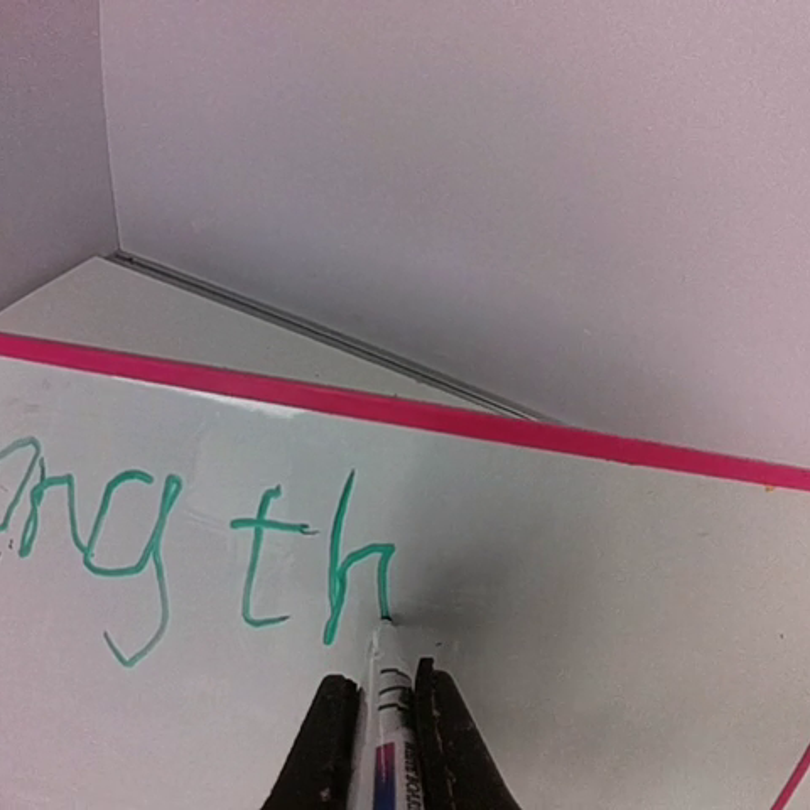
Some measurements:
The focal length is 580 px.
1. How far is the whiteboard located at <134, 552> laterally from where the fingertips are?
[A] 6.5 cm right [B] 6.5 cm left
B
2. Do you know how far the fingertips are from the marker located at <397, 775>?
3.0 cm
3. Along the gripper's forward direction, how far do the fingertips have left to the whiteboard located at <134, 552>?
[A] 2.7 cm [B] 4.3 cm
B
